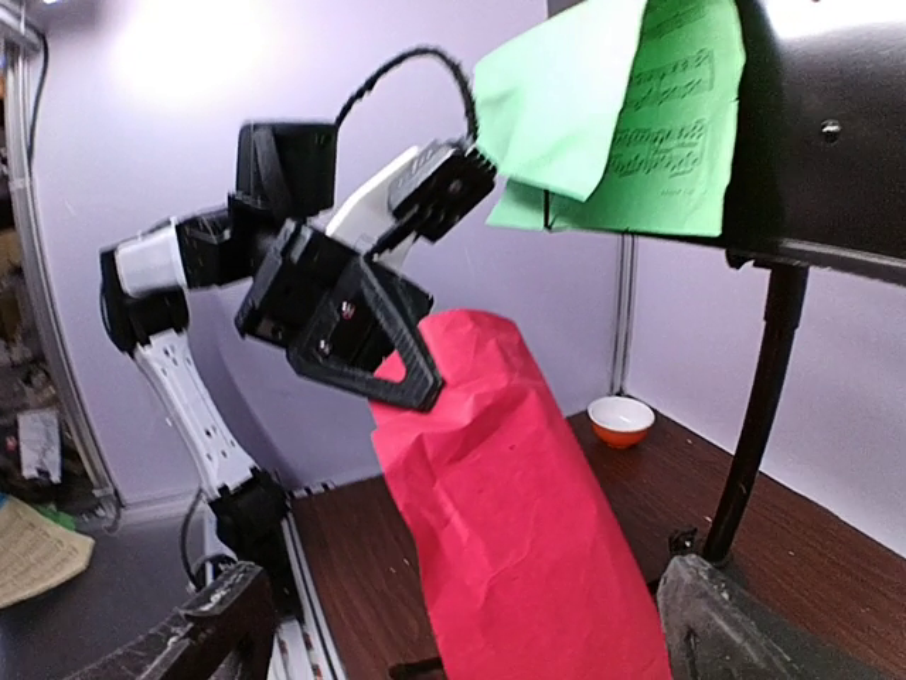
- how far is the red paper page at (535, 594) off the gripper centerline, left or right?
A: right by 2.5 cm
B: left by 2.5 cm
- A: right by 2.5 cm
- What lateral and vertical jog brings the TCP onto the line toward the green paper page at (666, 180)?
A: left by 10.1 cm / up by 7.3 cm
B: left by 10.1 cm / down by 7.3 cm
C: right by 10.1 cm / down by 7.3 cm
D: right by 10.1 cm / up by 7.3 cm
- D: right by 10.1 cm / up by 7.3 cm
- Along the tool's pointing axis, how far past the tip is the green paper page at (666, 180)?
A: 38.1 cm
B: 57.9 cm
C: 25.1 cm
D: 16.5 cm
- D: 16.5 cm
